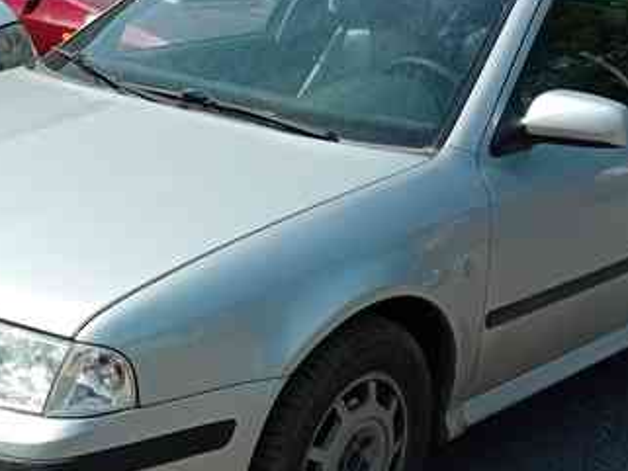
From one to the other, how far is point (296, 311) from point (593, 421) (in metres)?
2.05

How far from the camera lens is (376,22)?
397 centimetres

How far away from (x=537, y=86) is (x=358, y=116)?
0.56 m

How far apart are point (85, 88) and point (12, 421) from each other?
1584 mm

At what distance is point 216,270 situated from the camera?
2.91 m

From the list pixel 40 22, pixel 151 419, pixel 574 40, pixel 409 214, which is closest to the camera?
pixel 151 419

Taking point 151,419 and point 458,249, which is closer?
point 151,419

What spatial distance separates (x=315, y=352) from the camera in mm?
3144

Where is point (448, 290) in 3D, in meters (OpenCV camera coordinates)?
(0.34, 0.14, 3.50)

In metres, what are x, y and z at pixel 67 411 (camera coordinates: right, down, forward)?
(-0.50, 0.36, 2.69)

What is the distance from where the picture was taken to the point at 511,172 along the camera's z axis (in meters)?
3.72

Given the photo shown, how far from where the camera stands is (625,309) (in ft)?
14.6

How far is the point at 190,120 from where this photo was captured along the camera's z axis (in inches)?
146

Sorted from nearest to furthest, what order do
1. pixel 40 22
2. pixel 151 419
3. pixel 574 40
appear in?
pixel 151 419
pixel 574 40
pixel 40 22

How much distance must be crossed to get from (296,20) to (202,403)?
162 cm

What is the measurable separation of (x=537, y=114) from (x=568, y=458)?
1.31 m

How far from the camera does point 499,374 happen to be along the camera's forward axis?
3.89 m

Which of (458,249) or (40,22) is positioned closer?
(458,249)

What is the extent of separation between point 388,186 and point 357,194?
0.36 feet

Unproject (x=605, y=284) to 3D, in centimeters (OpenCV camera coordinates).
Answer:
(89, 15, 423)

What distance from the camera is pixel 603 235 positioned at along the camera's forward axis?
4.13m

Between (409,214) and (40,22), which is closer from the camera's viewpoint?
(409,214)

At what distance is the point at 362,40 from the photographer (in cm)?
393
